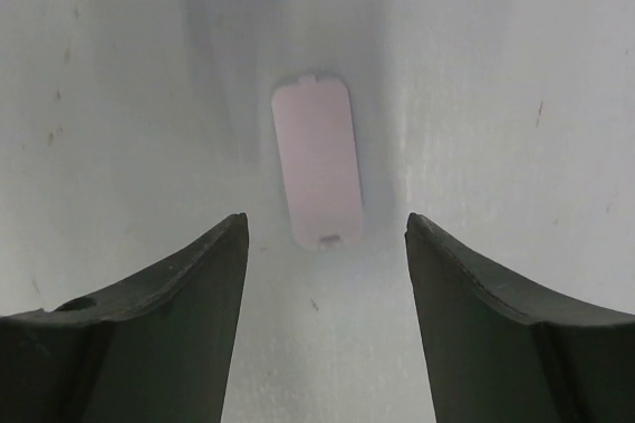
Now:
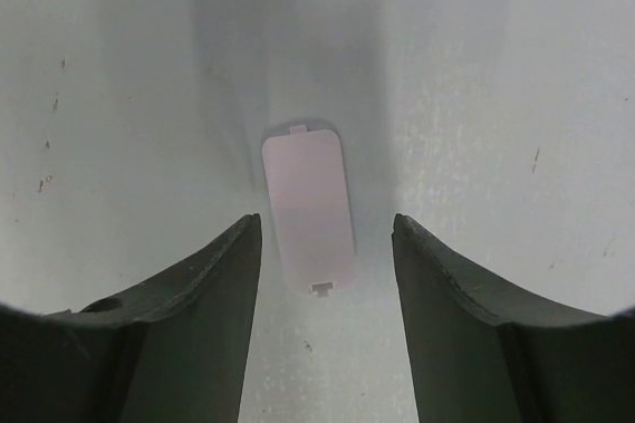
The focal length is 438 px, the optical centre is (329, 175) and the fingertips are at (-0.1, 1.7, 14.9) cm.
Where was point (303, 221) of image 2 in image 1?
[311, 173]
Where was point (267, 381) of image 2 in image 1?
[272, 342]
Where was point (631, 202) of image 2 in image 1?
[632, 158]
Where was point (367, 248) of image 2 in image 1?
[375, 201]
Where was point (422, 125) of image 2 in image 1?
[428, 77]
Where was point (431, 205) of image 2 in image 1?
[437, 159]
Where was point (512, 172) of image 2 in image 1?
[517, 126]
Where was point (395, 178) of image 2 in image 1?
[402, 130]
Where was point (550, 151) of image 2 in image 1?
[553, 105]
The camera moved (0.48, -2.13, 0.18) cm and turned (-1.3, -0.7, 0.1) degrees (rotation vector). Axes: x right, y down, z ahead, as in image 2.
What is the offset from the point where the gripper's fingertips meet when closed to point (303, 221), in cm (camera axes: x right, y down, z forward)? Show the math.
Same point in image 1: (311, 173)
Lens distortion: small
Without the rotation = (311, 173) rotated by (1.3, 0.7, -0.1) degrees = (316, 163)
Shift in y = 163 - 221 = -58 px
Pixels from centre = 163 - 175 = -12 px
Depth = (focal length * move down - pixels from centre * move ahead) / shift = (438 * (-2.13) - (-12) * 0.18) / (-58) = (-932.94 - (-2.16)) / (-58) = -930.78 / (-58) = 16.0 cm
Right of the camera = (x - centre x) * depth / focal length = (303 - 329) * 16.0 / 438 = -0.9 cm
Down from the camera = (y - centre y) * depth / focal length = (221 - 175) * 16.0 / 438 = 1.7 cm
From the fingertips = (right, down, depth) - fingertips = (-0.9, 1.7, 16.0) - (-0.1, 1.7, 14.9) = (-0.8, 0.0, 1.1) cm
If I closed now, would that point be between the fingertips? maybe
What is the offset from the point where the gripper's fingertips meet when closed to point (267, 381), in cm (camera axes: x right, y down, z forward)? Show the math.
Same point in image 1: (272, 342)
Lens distortion: small
Without the rotation = (272, 342) rotated by (1.3, 0.7, -0.1) degrees = (278, 331)
Shift in y = 331 - 381 = -50 px
Pixels from centre = 331 - 175 = 156 px
Depth = (focal length * move down - pixels from centre * move ahead) / shift = (438 * (-2.13) - 156 * 0.18) / (-50) = (-932.94 - 28.08) / (-50) = -961.02 / (-50) = 19.2 cm
Right of the camera = (x - centre x) * depth / focal length = (267 - 329) * 19.2 / 438 = -2.7 cm
Down from the camera = (y - centre y) * depth / focal length = (381 - 175) * 19.2 / 438 = 9.0 cm
From the fingertips = (right, down, depth) - fingertips = (-2.7, 9.0, 19.2) - (-0.1, 1.7, 14.9) = (-2.6, 7.3, 4.3) cm
If I closed now, would that point be between the fingertips? no
